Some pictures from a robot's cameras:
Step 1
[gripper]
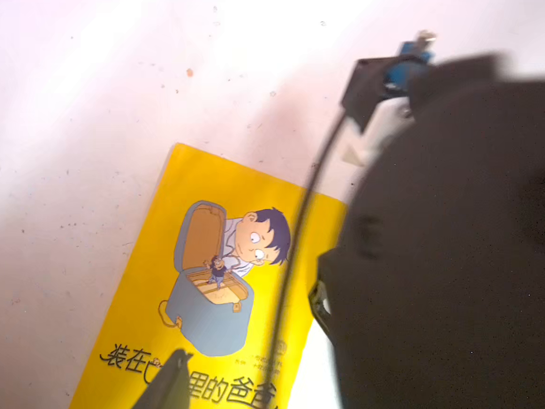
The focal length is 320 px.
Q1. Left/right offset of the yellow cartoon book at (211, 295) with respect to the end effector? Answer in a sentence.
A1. The lateral move that lines the hand up with the yellow cartoon book at (211, 295) is 3.9 centimeters to the left.

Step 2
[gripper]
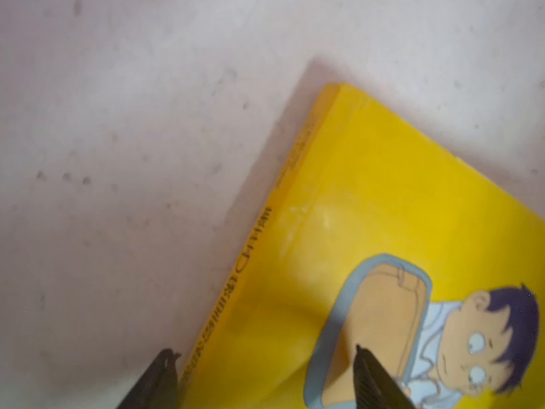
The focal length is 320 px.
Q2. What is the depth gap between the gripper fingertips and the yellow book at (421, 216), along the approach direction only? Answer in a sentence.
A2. For the fingertips to be even with the yellow book at (421, 216), the arm must advance 2.3 centimeters.

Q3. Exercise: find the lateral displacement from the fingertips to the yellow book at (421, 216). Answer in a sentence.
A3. The lateral offset of the yellow book at (421, 216) from the gripper fingertips is 5.0 centimeters to the right.

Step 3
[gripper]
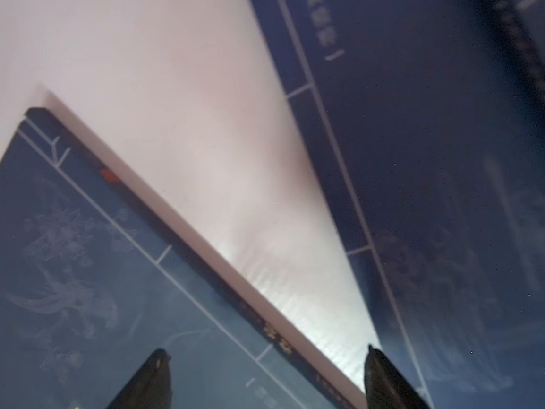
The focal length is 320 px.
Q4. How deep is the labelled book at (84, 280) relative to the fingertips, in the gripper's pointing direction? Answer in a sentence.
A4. Only counting the approach direction, the labelled book at (84, 280) is forward of the fingertip plane by 3.7 centimeters.

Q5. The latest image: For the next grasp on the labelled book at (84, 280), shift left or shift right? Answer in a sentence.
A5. With respect to the fingers, the labelled book at (84, 280) is located on the left.

